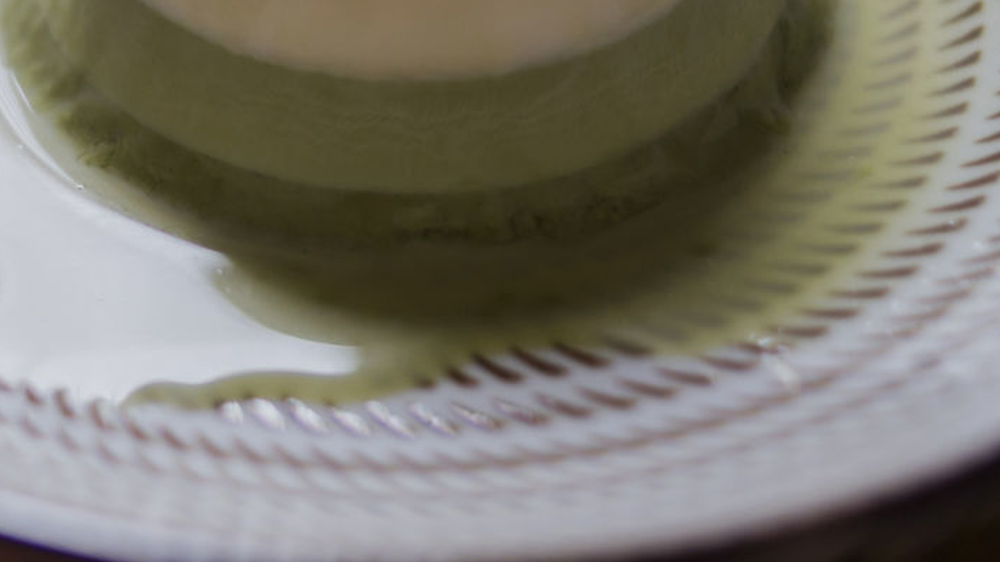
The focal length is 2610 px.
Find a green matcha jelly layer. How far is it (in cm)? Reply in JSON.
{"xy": [399, 125], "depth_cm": 25.5}
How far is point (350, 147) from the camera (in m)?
0.256
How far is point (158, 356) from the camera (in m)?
0.240
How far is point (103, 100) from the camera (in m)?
0.269
